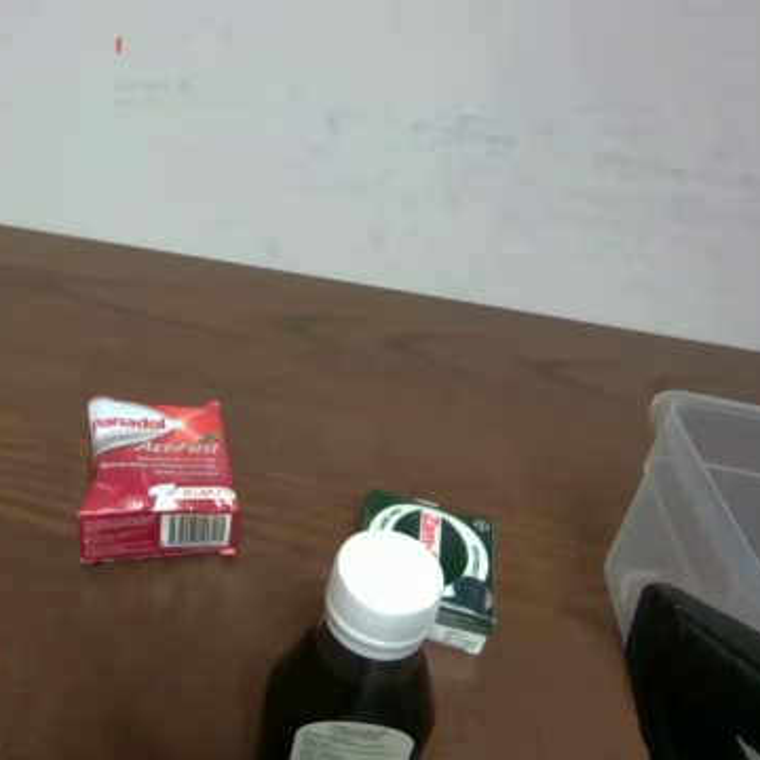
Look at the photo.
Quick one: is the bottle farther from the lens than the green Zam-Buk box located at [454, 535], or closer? closer
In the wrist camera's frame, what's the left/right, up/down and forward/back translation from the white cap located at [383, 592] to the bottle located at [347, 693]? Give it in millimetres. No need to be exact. left by 8, down by 32 and forward by 12
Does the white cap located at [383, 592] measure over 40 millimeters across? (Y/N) N
